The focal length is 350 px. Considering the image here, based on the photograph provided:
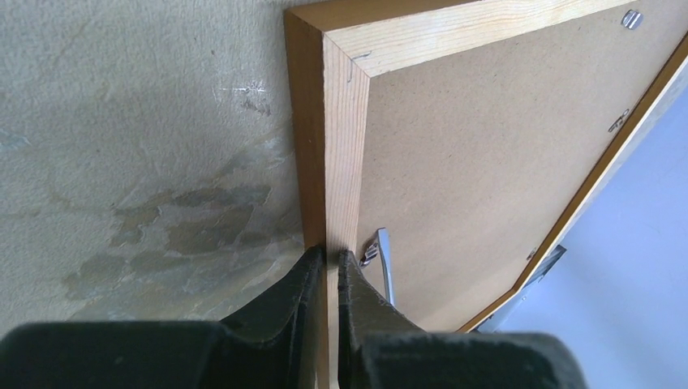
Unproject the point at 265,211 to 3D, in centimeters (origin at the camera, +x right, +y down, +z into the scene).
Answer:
(-3.2, 0.5, 13.4)

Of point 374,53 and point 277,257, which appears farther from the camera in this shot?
point 277,257

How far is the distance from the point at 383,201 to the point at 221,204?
0.071m

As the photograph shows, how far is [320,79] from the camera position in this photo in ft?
0.292

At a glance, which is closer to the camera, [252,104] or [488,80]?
[252,104]

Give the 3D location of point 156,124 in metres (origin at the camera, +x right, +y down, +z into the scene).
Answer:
(-0.051, -0.019, 0.090)

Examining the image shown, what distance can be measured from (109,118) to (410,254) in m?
0.171

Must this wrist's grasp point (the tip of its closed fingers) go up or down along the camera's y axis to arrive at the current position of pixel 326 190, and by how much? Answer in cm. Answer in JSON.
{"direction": "up", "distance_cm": 2.6}

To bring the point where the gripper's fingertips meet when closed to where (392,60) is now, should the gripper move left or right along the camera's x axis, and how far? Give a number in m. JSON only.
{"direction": "right", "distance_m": 0.020}

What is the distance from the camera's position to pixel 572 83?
0.196 metres

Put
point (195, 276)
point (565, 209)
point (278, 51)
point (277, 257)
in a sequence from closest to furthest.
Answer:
point (278, 51) < point (195, 276) < point (277, 257) < point (565, 209)

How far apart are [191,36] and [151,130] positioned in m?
0.026

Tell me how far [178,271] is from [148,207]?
0.111 feet

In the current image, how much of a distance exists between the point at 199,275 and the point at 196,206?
0.115 feet

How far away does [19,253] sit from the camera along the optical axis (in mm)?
90

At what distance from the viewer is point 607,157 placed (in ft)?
1.108

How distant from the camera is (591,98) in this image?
22.6cm

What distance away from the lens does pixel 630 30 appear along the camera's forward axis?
19.7cm

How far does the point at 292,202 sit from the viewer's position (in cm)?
13.9

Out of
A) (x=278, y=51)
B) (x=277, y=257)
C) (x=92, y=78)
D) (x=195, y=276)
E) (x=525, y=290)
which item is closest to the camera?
(x=92, y=78)

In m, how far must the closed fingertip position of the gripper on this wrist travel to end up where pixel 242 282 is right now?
0.041

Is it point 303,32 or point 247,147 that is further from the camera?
point 247,147

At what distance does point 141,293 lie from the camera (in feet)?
0.404

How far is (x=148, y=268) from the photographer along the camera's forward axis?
0.387 feet

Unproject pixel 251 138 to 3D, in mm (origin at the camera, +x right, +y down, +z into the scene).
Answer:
(-31, -19, 110)

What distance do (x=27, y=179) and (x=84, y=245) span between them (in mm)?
26

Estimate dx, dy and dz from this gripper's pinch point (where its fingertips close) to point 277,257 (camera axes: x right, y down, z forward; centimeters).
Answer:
(-2.4, 0.3, 0.8)
